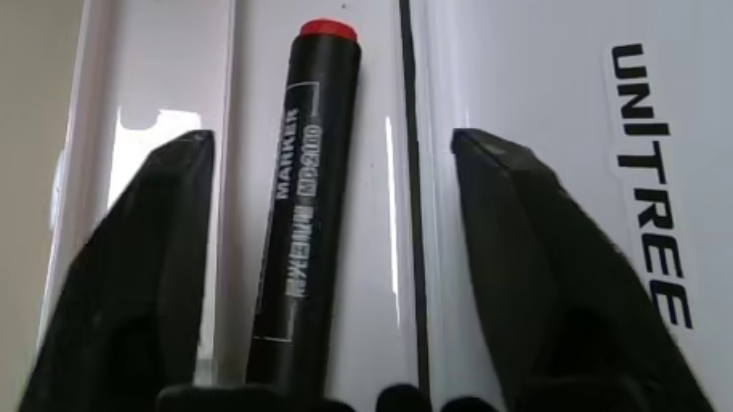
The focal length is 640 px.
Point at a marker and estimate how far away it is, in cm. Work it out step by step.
Location: (287, 359)
Edges: (273, 204), (340, 212)
Span in the image = √((340 − 273)² + (212 − 204)²) = 67 px
True span ≈ 1.5 cm
Depth = focal length × true span / span in the image = 640 × 1.5 / 67 = 14.3 cm
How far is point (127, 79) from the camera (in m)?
0.162
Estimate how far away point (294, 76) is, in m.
0.153
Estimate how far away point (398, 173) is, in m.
0.155
